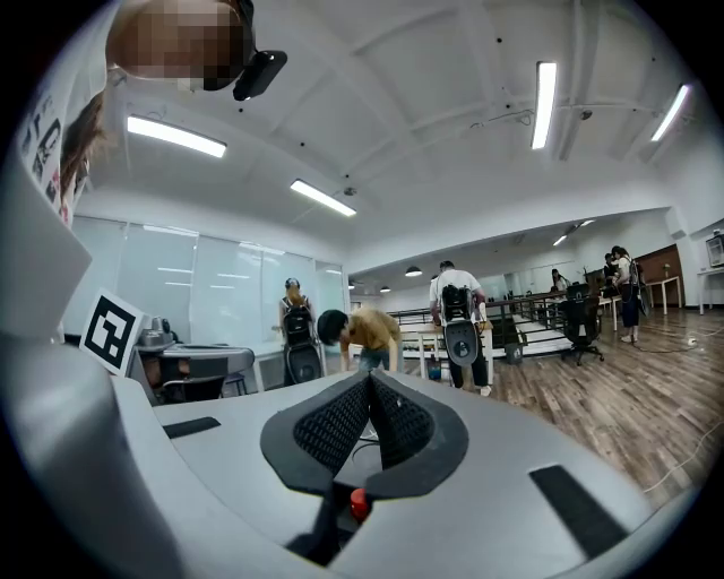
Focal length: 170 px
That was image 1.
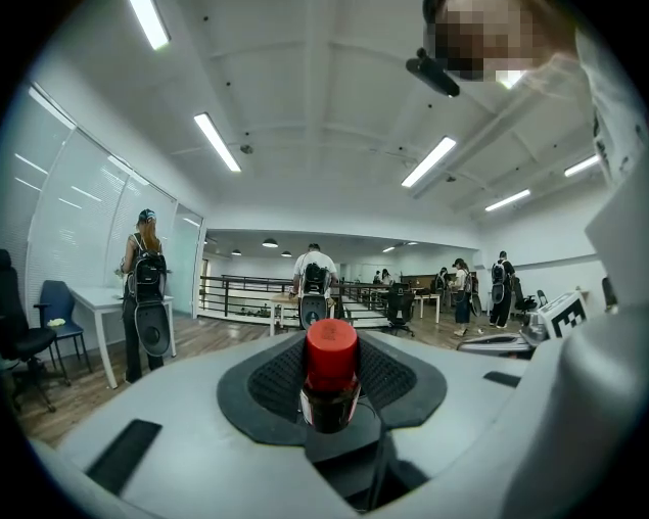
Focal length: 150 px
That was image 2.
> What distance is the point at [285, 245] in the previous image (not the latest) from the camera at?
308 cm
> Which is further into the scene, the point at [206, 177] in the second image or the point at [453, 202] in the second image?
The point at [453, 202] in the second image
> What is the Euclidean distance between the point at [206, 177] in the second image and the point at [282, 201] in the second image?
193 cm
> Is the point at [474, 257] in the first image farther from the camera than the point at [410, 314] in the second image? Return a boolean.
True
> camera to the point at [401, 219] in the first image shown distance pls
373 cm
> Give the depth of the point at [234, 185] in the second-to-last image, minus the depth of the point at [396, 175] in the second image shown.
-99 cm
